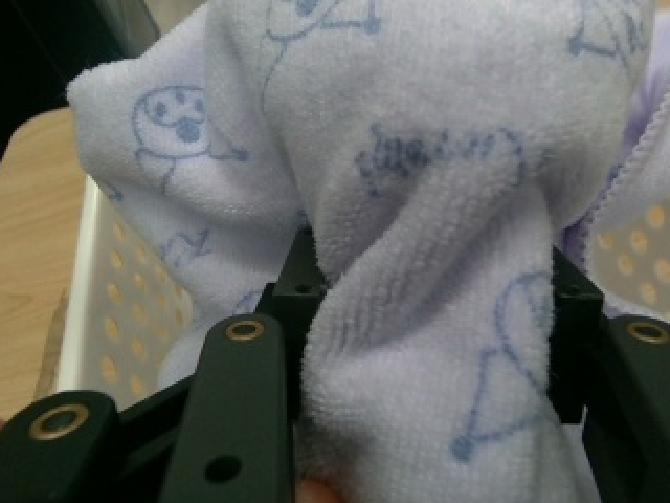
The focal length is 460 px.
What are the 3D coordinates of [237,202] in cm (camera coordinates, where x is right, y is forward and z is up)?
(-2.0, 9.6, 1.0)

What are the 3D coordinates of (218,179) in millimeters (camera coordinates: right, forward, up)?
(-24, 96, 15)

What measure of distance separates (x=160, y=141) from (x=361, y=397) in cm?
6.6

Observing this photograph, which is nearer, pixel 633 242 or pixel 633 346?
pixel 633 346

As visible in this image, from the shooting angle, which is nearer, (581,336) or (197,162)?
(581,336)

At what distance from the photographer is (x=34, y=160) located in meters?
0.354

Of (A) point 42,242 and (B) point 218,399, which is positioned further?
(A) point 42,242

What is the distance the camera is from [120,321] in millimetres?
165

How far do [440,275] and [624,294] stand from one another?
0.164m

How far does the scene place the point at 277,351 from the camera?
70 millimetres

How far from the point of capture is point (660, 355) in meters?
0.064

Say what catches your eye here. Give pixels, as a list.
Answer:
- bunched lavender printed towel (419, 170)

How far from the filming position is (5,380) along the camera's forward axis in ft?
0.788

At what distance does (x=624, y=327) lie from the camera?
0.071 m

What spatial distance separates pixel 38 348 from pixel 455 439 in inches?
9.92

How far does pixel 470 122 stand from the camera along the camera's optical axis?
6.4 cm

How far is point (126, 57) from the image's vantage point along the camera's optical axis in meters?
1.267

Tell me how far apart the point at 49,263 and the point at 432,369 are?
0.285m
